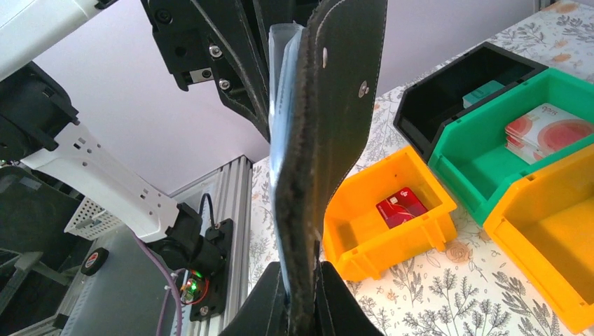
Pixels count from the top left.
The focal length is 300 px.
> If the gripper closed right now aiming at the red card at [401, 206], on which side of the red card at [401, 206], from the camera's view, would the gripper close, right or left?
left
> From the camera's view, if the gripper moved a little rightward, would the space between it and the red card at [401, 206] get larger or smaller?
smaller
